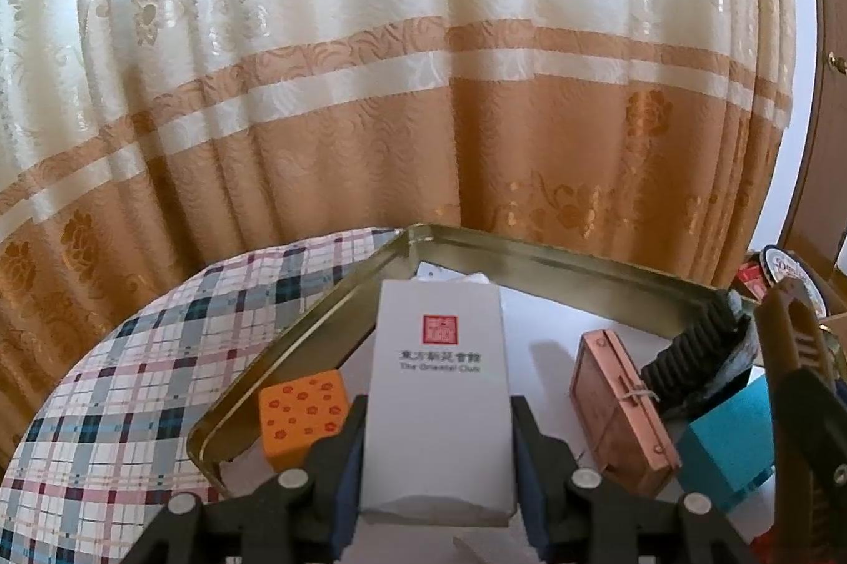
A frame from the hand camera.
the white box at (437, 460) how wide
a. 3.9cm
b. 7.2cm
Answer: a
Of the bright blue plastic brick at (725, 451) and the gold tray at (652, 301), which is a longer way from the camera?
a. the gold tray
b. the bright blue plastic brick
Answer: a
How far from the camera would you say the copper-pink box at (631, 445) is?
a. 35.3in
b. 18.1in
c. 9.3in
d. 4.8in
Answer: d
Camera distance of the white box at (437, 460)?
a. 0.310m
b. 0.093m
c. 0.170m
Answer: b
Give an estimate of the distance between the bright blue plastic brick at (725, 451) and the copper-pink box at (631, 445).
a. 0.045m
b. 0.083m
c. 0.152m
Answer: a
